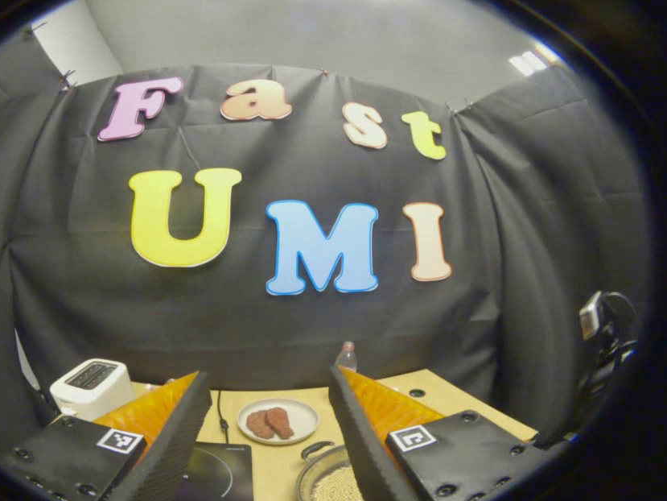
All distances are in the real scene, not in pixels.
Distance from pixel [103, 106] to pixel [261, 175]?
=> roughly 802 mm
Guess how far pixel [347, 74] is from the lens.
=> roughly 1068 mm
Depth of pixel [388, 168] from the viewer?
=> roughly 923 mm
Is pixel [402, 329] less than 400 mm out from the lens?
=> no
From the camera's point of view, is pixel [69, 176] or pixel [103, 106] farther away?
=> pixel [103, 106]
What is the depth value of pixel [261, 175]?
=> roughly 734 mm
Guess how far pixel [286, 155] is from the lens.
=> roughly 781 mm
